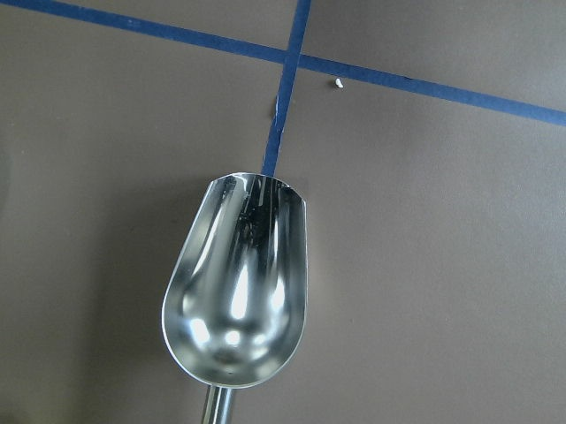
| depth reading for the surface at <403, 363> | 12.8 inches |
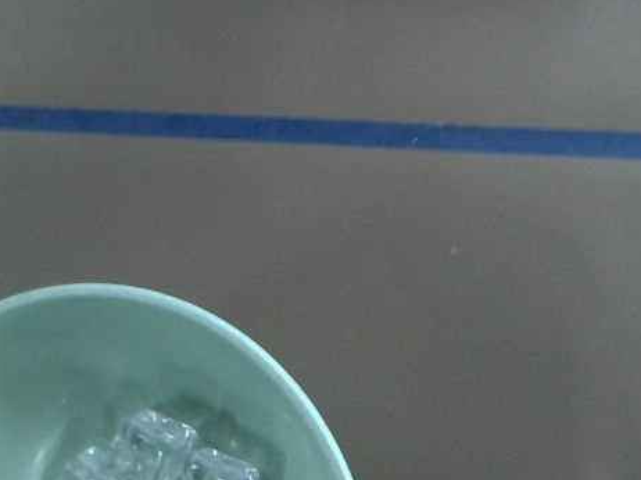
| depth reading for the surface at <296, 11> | 9.6 inches |
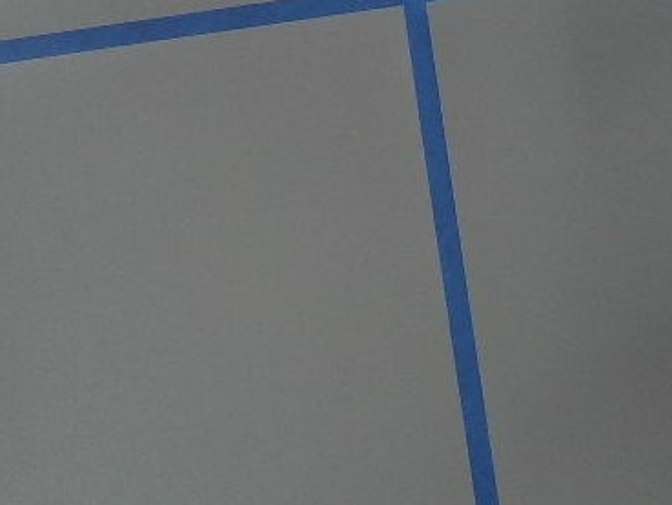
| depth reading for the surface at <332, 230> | 14.5 inches |
